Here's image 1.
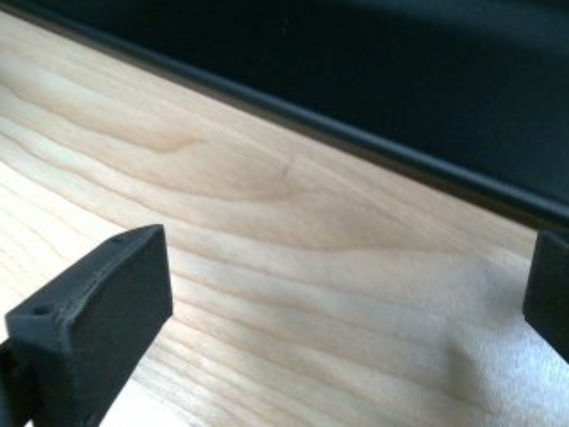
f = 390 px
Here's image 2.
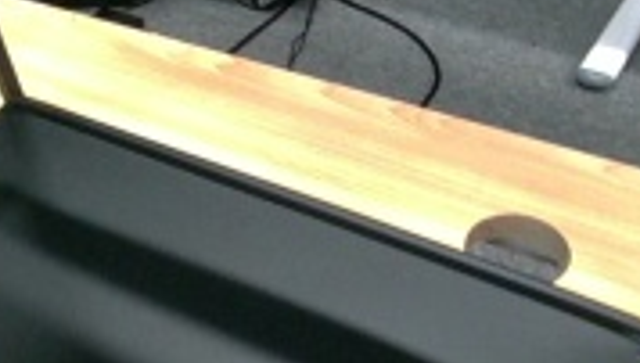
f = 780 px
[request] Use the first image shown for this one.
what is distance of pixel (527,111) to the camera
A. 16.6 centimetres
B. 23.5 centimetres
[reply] A
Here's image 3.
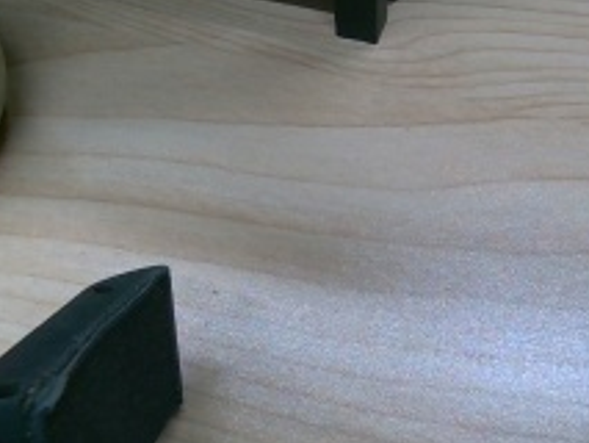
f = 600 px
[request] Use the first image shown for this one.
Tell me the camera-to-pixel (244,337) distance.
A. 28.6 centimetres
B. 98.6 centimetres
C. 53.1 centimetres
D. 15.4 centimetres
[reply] D
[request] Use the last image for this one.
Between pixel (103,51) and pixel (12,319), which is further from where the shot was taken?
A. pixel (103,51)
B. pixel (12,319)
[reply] A
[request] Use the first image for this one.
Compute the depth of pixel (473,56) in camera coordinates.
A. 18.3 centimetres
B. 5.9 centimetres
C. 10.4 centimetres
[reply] A
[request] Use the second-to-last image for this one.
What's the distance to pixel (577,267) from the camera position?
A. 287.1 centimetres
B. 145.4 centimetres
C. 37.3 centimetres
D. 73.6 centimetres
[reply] C
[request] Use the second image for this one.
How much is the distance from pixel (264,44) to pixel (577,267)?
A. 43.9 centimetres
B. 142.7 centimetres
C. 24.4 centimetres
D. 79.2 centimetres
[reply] B
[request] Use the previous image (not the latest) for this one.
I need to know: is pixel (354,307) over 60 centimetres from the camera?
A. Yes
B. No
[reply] B
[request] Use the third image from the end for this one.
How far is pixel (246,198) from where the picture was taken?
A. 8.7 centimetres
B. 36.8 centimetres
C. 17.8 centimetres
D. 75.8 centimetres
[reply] C
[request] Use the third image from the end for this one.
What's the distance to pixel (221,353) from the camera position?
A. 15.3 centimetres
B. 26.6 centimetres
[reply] A
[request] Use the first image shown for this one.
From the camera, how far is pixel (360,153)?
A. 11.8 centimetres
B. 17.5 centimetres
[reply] B
